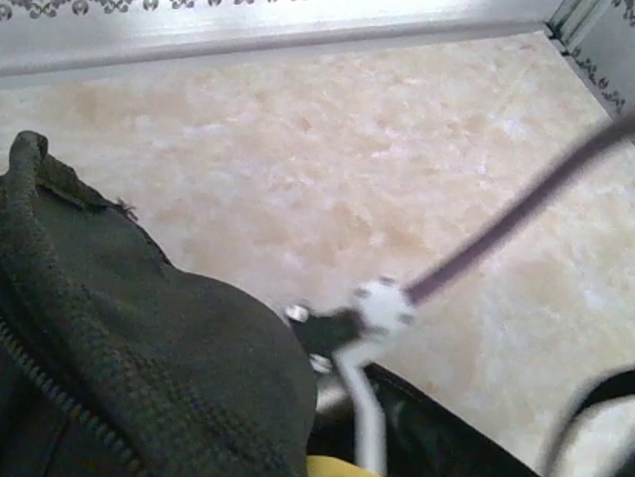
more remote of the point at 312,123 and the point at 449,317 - the point at 312,123
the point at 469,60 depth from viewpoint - 0.682 metres
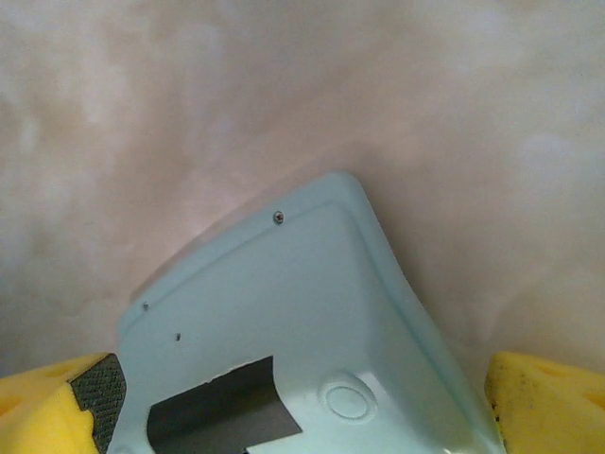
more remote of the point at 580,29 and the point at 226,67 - the point at 226,67
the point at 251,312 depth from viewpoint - 0.102 metres
